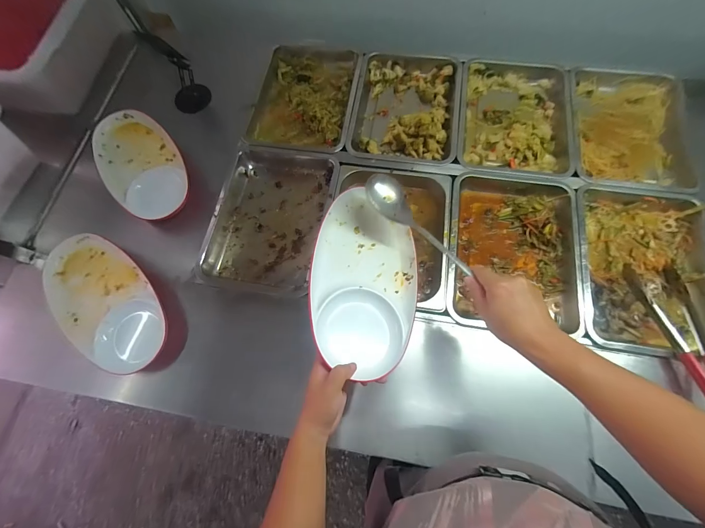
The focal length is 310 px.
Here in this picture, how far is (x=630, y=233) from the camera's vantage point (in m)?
0.68

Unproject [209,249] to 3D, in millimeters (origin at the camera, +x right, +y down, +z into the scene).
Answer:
(-321, -32, 699)

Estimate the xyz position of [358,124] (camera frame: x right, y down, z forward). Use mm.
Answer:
(14, -354, 793)

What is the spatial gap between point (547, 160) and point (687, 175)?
31.6 cm

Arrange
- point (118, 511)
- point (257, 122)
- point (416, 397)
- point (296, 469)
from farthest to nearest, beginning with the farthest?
1. point (118, 511)
2. point (416, 397)
3. point (257, 122)
4. point (296, 469)

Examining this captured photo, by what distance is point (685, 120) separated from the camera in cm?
107.3

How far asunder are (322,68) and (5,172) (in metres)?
0.81

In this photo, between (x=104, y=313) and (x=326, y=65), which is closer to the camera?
(x=104, y=313)

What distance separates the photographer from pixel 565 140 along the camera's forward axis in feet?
2.44

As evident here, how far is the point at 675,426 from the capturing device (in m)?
0.29

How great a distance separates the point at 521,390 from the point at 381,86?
0.82m

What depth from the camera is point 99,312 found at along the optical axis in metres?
0.63

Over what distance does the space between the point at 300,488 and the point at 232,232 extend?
0.54m

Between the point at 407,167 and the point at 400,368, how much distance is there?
24.58 inches

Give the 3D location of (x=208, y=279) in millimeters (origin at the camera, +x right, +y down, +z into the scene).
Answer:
(-307, 33, 663)

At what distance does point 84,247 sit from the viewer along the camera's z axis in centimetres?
67.7

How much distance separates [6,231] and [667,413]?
1237 millimetres

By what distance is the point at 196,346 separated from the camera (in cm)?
63.3

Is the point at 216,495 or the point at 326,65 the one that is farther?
the point at 216,495

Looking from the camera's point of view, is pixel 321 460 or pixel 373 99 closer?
pixel 321 460

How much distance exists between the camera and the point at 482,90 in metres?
0.82

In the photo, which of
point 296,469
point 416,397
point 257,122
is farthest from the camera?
point 416,397

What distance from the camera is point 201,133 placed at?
2.695ft
